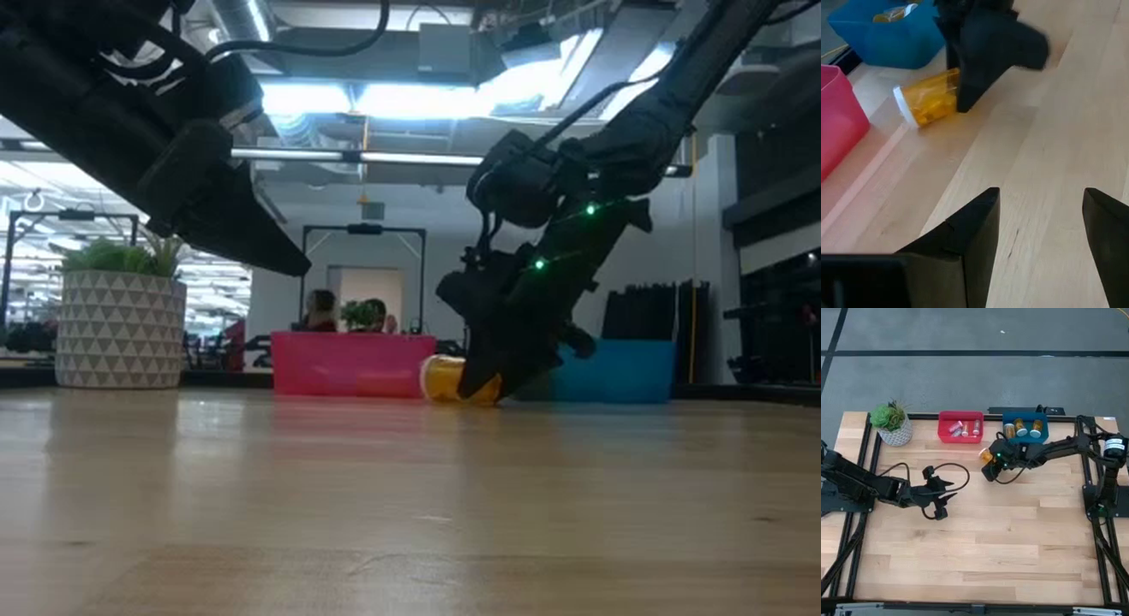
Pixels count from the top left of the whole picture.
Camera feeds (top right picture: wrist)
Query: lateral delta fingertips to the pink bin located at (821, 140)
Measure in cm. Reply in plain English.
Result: That's 19.4 centimetres left.
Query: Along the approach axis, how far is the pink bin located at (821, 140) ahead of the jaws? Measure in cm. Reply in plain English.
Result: Something like 15.1 centimetres.
